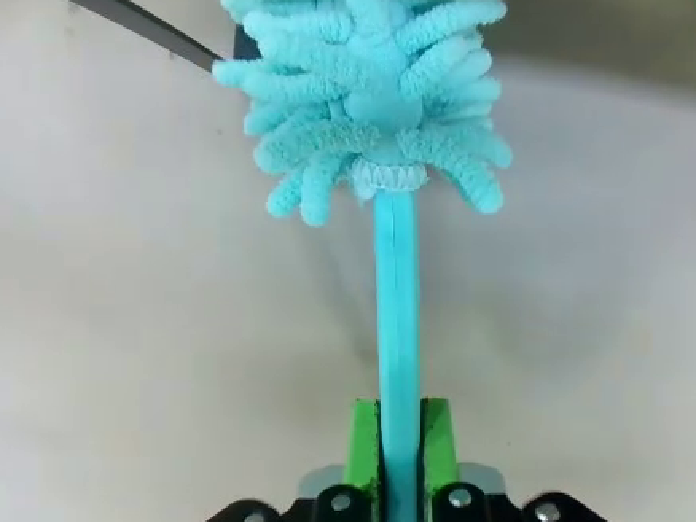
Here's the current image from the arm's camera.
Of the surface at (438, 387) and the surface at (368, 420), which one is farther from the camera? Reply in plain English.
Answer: That would be the surface at (438, 387).
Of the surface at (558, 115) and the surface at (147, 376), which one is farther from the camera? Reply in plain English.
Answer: That would be the surface at (147, 376).
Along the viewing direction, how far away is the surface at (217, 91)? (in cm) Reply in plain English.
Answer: Roughly 22.4 centimeters.
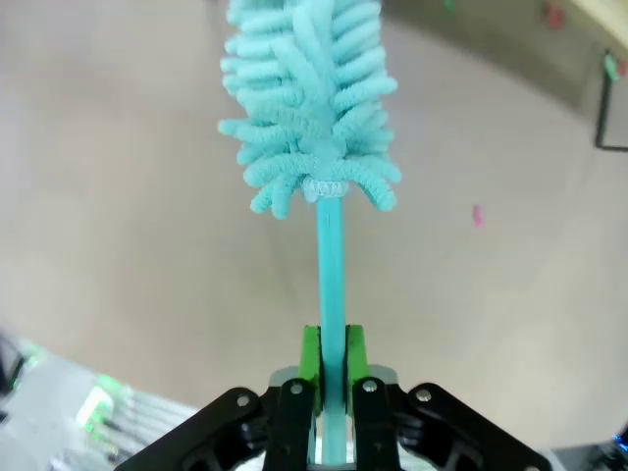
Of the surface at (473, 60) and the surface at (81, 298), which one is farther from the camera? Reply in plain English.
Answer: That would be the surface at (81, 298).
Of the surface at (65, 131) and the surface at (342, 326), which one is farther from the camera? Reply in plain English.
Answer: That would be the surface at (65, 131).
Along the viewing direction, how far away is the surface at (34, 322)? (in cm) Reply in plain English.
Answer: Roughly 31.7 centimeters.
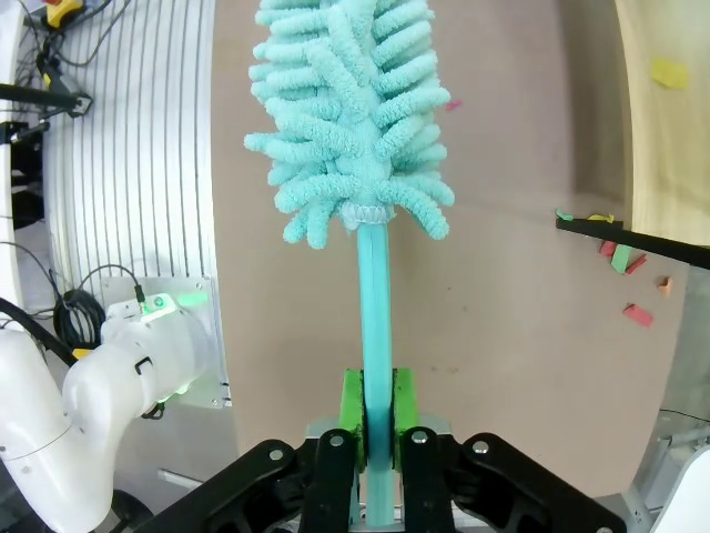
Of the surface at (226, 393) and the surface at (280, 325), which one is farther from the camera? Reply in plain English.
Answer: That would be the surface at (226, 393).
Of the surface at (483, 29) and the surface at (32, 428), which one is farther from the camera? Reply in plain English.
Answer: That would be the surface at (483, 29).
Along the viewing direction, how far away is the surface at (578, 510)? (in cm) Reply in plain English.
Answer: Roughly 7.1 centimeters.
